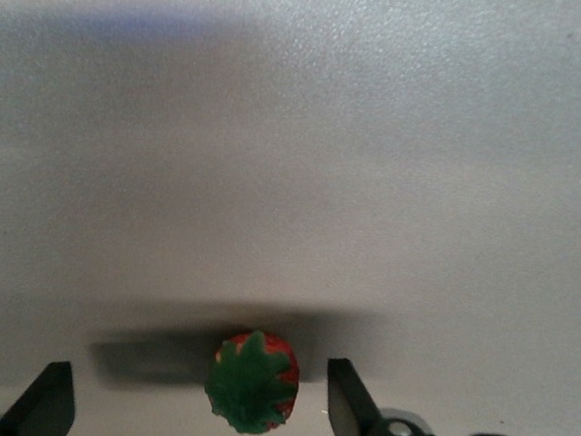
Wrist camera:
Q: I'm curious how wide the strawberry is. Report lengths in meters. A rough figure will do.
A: About 0.03 metres.
